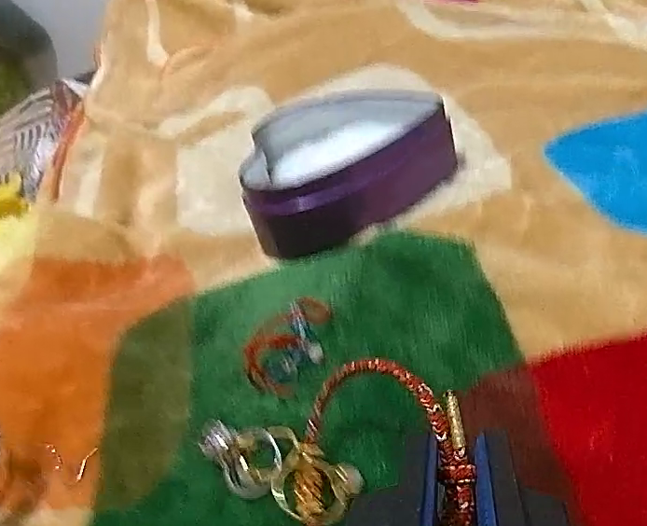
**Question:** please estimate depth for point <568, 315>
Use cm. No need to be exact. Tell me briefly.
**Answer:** The camera is separated from point <568, 315> by 17 cm.

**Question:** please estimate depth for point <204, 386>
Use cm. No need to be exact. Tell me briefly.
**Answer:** The camera is separated from point <204, 386> by 21 cm.

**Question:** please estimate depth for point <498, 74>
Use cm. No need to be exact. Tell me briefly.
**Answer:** The camera is separated from point <498, 74> by 32 cm.

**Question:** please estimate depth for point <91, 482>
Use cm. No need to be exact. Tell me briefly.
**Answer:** The camera is separated from point <91, 482> by 18 cm.

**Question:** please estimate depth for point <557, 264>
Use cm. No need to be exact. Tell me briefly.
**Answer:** The camera is separated from point <557, 264> by 18 cm.

